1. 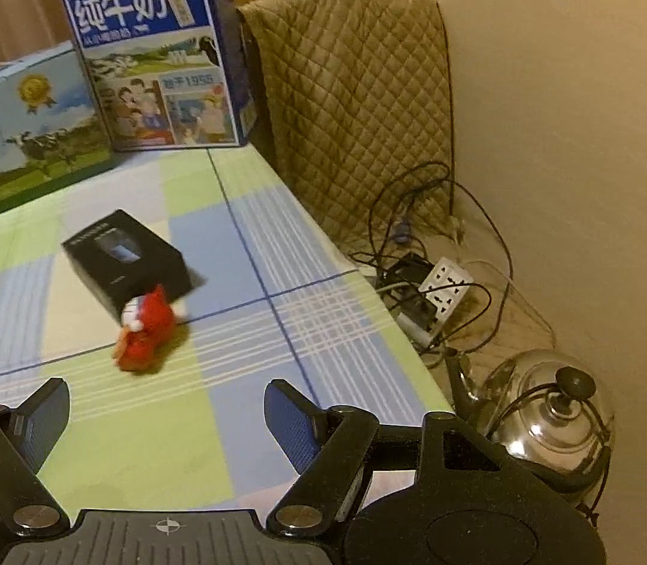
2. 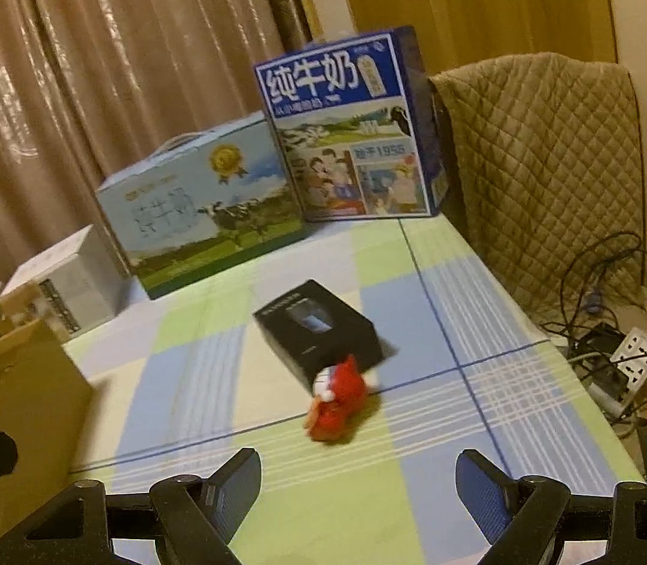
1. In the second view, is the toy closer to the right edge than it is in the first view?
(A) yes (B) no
(A) yes
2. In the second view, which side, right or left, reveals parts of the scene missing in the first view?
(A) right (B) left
(B) left
